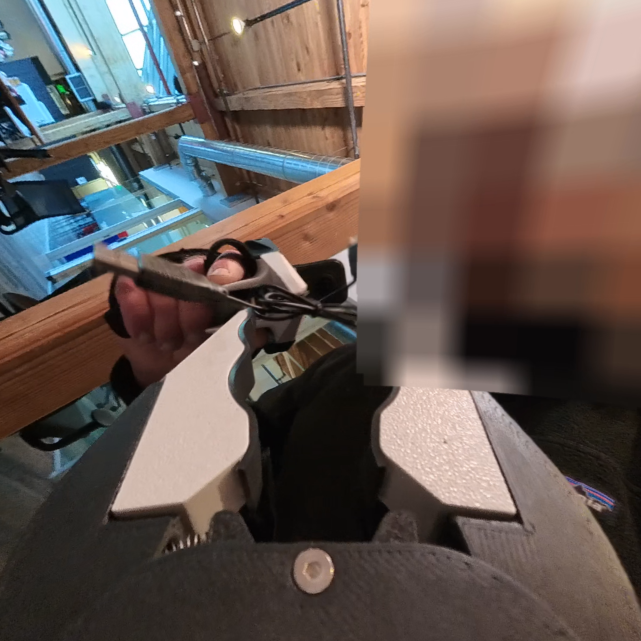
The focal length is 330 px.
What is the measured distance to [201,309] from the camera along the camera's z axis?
0.222 metres

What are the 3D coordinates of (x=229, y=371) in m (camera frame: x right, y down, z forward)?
(-0.027, 0.015, 0.093)

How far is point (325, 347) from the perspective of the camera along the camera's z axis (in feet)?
11.035

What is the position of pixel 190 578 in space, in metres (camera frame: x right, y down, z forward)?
(-0.019, 0.038, 0.045)

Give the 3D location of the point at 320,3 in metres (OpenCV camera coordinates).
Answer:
(-0.017, -2.622, 2.942)

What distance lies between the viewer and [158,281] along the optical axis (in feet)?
0.469

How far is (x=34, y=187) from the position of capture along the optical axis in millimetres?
2914

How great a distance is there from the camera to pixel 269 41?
144.99 inches

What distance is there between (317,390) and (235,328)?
0.957 feet

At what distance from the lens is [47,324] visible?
2.191 ft

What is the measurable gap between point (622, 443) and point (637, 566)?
0.082m

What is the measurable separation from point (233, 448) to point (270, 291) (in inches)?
4.87

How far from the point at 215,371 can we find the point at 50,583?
0.179ft

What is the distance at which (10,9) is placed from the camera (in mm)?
4792

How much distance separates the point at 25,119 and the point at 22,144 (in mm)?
1431

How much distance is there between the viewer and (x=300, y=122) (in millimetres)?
3923

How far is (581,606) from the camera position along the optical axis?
1.82 inches

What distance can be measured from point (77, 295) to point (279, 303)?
2.554ft
